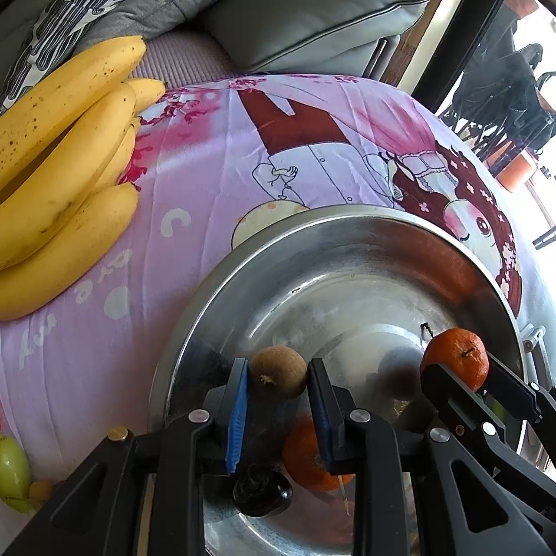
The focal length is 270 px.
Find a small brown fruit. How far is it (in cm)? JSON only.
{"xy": [278, 371], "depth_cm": 10.8}
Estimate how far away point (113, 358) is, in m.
0.122
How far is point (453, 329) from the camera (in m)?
0.122
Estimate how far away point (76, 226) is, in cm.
12.1
